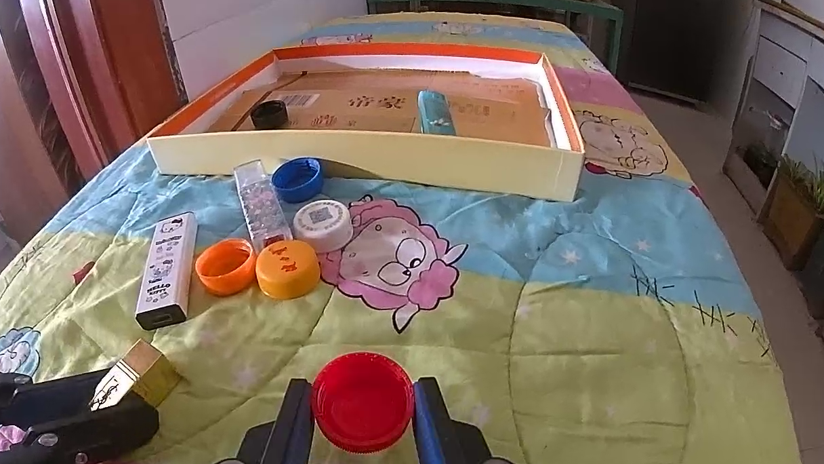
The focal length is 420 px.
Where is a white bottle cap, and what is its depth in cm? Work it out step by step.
Pixel: (322, 223)
Opposite edges: (293, 233), (350, 219)
Span in the image = sqrt((350 - 293)^2 + (233 - 219)^2) = 59 px
Real span: about 3.0 cm
Depth = focal length * real span / span in the image = 420 * 3.0 / 59 = 21.4 cm
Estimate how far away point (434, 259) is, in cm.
19.7
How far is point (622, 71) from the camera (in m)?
1.70
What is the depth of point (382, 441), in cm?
11.3
